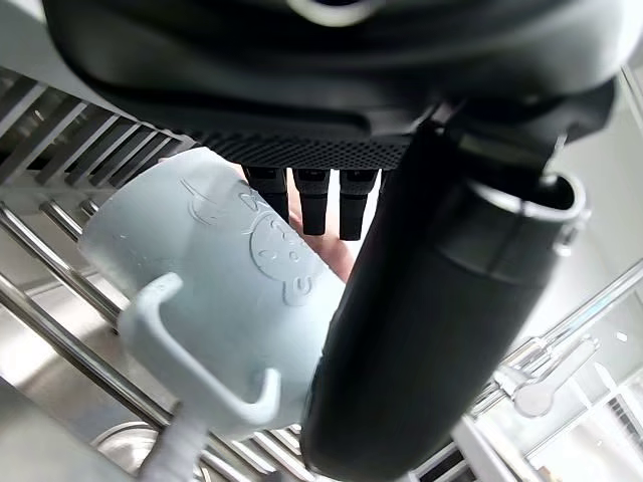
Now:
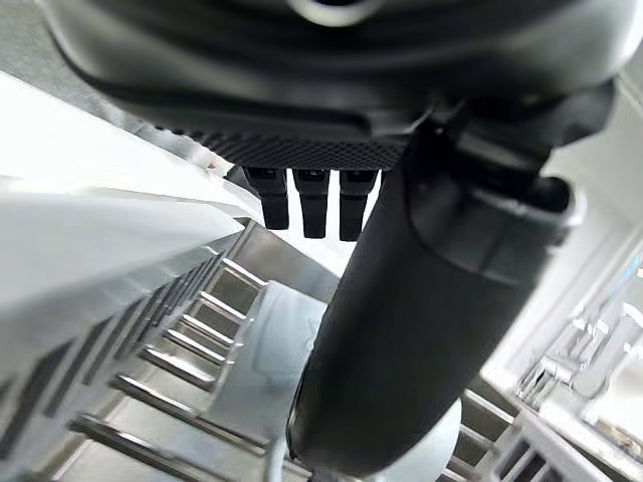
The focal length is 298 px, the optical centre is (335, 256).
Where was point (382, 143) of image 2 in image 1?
on the gripper
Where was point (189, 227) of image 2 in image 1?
hidden
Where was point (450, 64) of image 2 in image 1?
on the gripper
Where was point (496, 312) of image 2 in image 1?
on the gripper
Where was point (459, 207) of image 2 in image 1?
on the gripper
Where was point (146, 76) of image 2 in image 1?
on the gripper
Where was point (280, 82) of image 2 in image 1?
on the gripper
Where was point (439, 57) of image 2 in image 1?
on the gripper
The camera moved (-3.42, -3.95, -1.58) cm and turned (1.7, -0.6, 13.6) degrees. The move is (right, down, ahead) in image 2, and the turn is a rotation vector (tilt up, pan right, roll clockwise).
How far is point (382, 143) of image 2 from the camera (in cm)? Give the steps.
Match in image 1: it moves with the camera, so can't triangulate
Estimated depth ≈ 6.8 cm
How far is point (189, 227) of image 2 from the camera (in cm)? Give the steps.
Match in image 1: hidden, so can't triangulate
Estimated depth ≈ 14.8 cm
